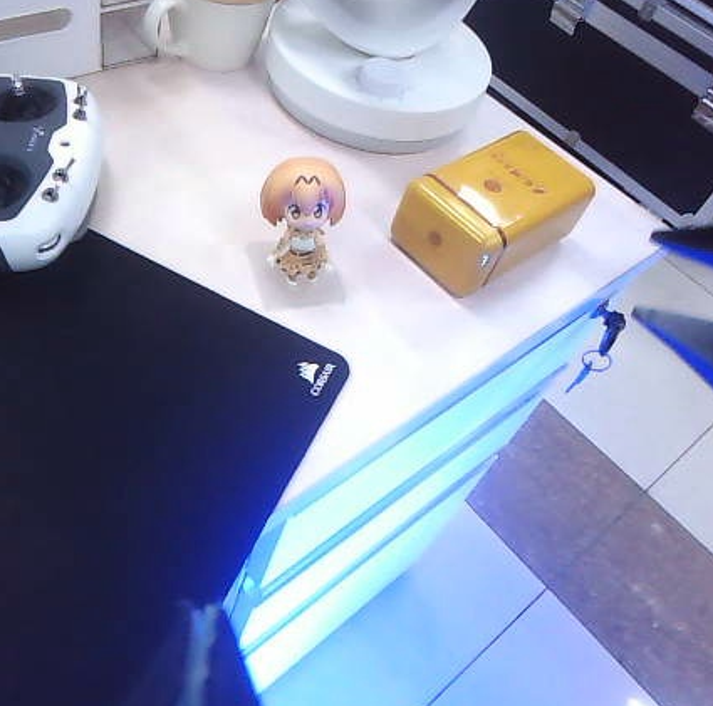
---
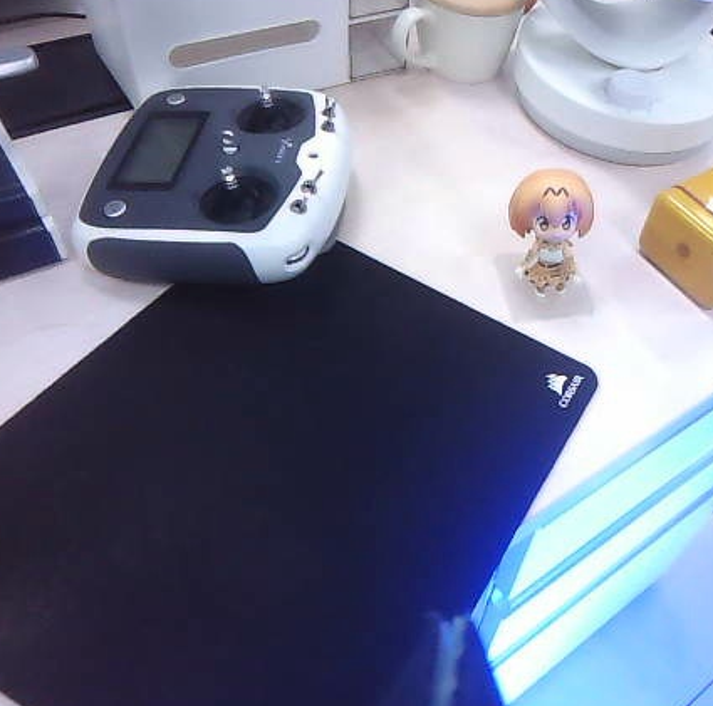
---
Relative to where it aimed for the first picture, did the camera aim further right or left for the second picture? Left
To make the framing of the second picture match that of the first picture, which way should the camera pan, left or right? Right
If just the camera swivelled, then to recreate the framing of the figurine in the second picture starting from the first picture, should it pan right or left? Left
